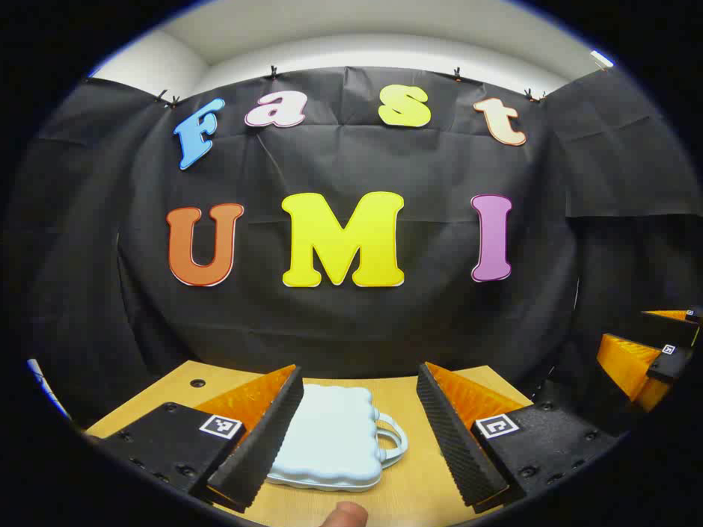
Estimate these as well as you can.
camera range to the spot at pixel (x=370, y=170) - 62.9 centimetres
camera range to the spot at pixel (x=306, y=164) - 63.3 centimetres
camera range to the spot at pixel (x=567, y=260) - 56.3 centimetres
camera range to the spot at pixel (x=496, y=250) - 61.4 centimetres
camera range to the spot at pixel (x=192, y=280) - 64.5 centimetres
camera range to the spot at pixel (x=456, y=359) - 64.2 centimetres
